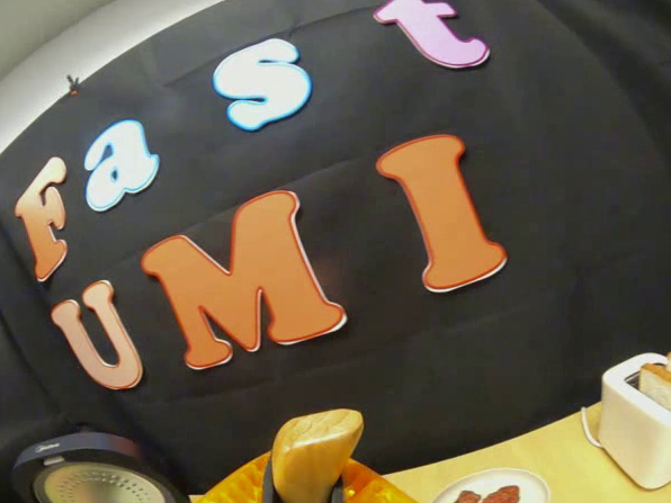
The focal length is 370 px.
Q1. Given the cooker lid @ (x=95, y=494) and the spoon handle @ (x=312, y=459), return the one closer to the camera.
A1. spoon handle

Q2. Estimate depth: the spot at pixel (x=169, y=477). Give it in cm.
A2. 32.0

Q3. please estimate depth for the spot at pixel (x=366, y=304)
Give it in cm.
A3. 65.3

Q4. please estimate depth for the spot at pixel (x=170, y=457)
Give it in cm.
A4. 74.3

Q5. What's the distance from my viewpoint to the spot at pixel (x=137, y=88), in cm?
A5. 70.5

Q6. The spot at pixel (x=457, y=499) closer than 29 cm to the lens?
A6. nope

